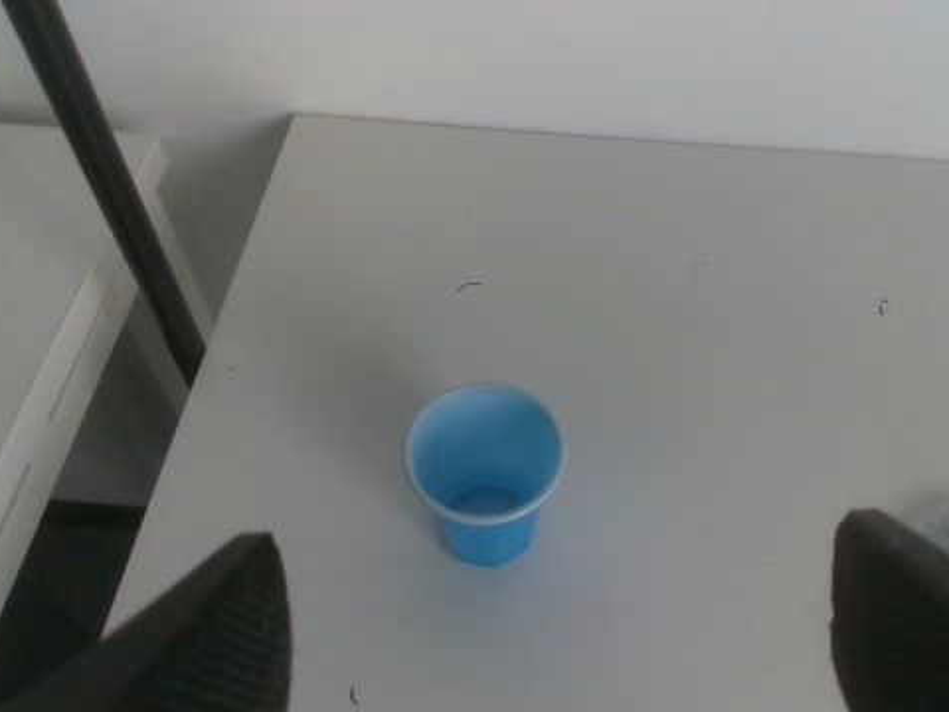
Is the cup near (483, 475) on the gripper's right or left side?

Left.

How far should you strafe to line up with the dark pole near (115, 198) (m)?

0.203 meters to the left.

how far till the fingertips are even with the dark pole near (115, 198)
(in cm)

Approx. 32.3 centimeters.

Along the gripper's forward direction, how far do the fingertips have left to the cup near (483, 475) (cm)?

Approx. 31.4 centimeters.

